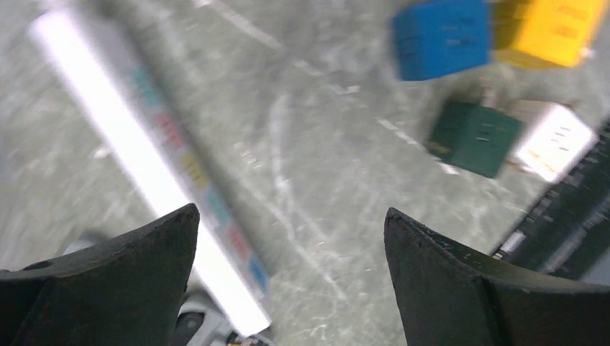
Is it false that the white plug sits right of the photo's centre?
(a) no
(b) yes
Answer: a
From the middle of the image, which direction, right or left, should a sideways sweep go so that it reaches the border having never met the white power strip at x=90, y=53?
(a) left
(b) right
Answer: b
From the camera's viewpoint, should the dark green plastic cube socket be moved right or left to close the sideways gap to the white power strip?
(a) left
(b) right
Answer: a
